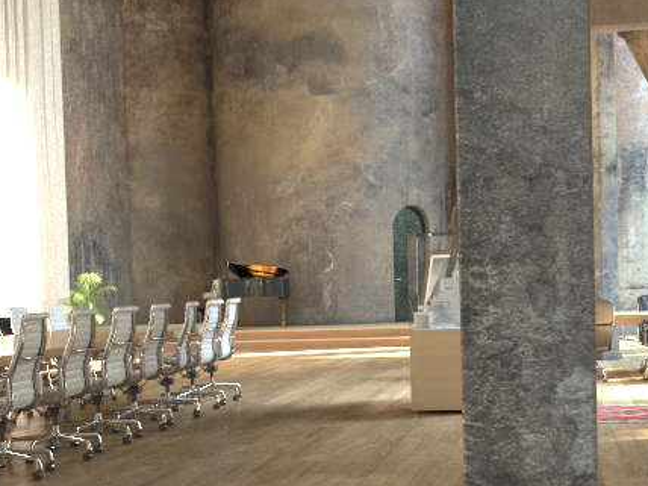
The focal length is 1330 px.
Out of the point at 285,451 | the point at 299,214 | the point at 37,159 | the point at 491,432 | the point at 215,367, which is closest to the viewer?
the point at 491,432

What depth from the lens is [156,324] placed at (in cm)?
1075

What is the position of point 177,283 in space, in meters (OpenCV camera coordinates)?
(-3.02, 0.85, 27.45)

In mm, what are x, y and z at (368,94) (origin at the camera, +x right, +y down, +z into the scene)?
(844, -2842, 26255)

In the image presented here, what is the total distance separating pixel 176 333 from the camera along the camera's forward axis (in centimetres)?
1197

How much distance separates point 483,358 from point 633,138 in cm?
2136

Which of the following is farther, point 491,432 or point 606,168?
point 606,168

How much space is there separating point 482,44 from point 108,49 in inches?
880

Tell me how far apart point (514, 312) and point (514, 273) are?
0.13 m

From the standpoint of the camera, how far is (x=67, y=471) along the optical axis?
27.2 feet

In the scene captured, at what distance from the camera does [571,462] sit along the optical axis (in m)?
4.52

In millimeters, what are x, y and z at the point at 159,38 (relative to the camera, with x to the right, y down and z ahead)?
(-3367, -4149, 27485)

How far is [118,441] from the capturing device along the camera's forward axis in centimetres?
993

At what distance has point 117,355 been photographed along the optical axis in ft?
32.7

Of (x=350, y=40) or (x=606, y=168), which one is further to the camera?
(x=350, y=40)

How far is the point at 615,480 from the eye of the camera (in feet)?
24.3

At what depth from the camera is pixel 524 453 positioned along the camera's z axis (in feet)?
14.9

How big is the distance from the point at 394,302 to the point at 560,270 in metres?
21.8

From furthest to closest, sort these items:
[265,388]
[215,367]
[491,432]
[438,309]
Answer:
[438,309], [265,388], [215,367], [491,432]

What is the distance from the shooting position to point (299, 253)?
26228 millimetres

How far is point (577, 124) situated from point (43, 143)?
18459mm

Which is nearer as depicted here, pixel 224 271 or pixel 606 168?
pixel 606 168

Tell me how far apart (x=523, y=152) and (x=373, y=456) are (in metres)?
4.46
